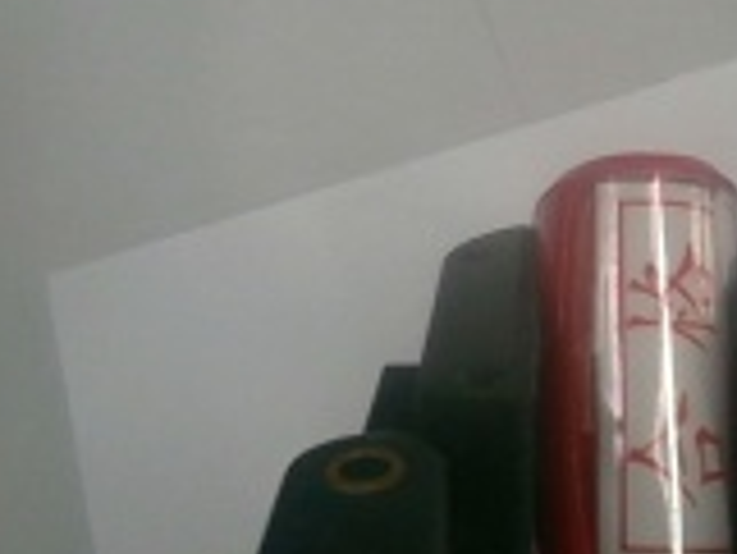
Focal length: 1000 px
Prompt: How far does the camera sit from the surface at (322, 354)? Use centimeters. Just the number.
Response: 17.1

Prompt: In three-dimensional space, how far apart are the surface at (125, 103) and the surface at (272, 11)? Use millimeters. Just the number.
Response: 33

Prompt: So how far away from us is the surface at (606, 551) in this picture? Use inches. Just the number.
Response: 3.2

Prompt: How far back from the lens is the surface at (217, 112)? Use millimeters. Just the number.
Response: 192

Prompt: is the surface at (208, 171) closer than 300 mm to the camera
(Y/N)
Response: Y.

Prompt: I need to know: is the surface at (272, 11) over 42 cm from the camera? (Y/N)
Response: N.

